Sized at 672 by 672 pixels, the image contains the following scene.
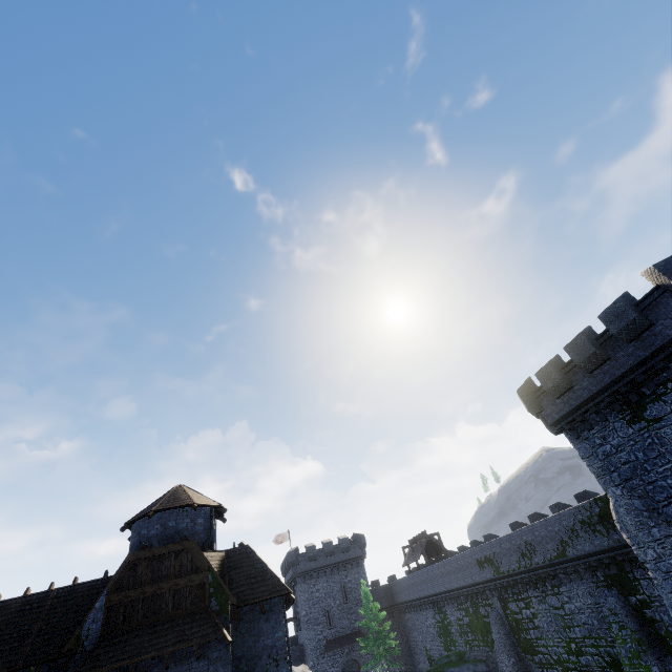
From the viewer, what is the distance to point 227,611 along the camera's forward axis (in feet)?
53.0

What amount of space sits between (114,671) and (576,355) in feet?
86.2

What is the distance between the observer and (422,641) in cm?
4272

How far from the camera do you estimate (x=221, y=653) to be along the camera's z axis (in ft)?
49.8

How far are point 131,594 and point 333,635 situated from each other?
1546 inches

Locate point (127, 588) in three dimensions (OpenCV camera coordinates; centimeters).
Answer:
(-995, 1206, 1605)

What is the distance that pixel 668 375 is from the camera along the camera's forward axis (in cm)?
1519

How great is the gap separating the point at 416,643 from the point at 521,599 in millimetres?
25559

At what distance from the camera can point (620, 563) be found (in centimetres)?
2041

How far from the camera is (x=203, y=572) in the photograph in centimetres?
1695

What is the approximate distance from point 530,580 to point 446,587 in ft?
43.5

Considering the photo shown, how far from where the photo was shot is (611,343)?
17047 millimetres

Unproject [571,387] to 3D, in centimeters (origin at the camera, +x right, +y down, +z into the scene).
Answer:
(1333, 294, 1900)

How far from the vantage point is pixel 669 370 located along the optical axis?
1516cm

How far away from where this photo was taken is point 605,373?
17.4m

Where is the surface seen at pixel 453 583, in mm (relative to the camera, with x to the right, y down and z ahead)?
(12337, 26057, 35406)

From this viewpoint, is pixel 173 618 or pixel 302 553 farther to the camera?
pixel 302 553

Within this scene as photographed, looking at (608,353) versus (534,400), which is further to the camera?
(534,400)

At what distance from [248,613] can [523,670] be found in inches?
979

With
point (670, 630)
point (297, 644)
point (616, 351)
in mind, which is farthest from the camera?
point (297, 644)

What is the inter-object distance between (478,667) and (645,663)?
1655 cm

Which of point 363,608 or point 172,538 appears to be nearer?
point 172,538

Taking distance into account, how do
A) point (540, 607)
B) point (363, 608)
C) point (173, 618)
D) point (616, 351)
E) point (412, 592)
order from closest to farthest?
point (173, 618), point (616, 351), point (540, 607), point (363, 608), point (412, 592)
